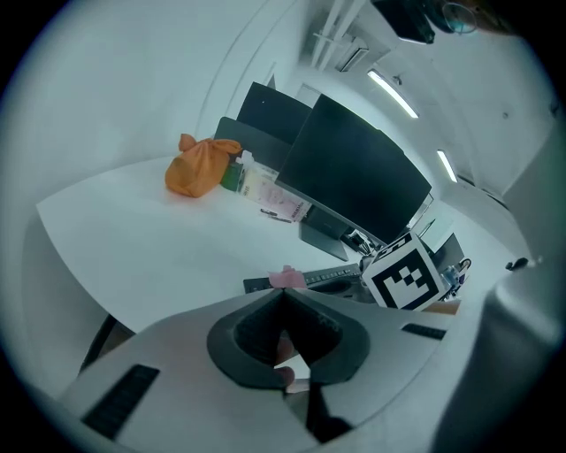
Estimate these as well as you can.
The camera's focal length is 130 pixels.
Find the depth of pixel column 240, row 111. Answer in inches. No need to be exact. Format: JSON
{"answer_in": 19}
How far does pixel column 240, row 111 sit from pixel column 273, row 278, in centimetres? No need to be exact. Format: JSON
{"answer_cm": 70}
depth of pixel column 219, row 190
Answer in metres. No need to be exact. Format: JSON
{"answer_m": 0.46}
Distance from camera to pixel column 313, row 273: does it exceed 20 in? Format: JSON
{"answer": false}
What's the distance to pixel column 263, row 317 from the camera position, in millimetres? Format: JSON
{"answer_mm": 71}
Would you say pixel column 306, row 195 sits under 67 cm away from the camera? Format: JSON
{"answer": true}
